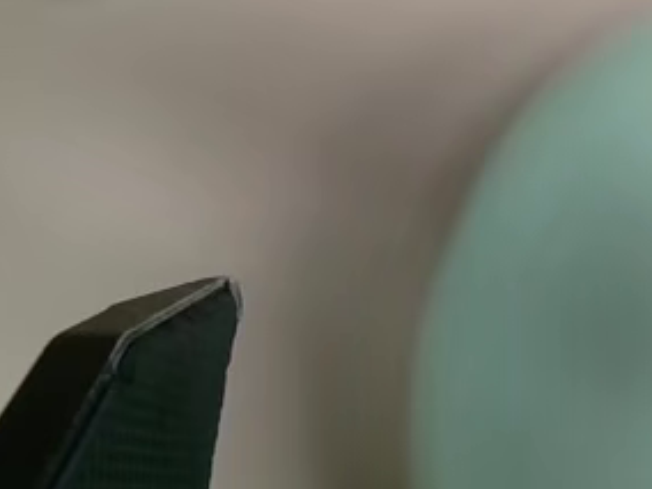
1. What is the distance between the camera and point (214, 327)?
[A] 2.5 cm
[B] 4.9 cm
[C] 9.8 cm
C
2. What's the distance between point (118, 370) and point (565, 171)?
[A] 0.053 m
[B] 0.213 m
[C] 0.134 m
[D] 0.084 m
C
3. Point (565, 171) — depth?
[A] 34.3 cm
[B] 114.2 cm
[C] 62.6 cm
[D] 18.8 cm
D
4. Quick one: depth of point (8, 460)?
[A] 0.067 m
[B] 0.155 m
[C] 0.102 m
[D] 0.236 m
A
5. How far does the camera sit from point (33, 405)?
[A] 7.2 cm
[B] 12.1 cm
A
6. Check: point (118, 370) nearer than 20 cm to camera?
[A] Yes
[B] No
A
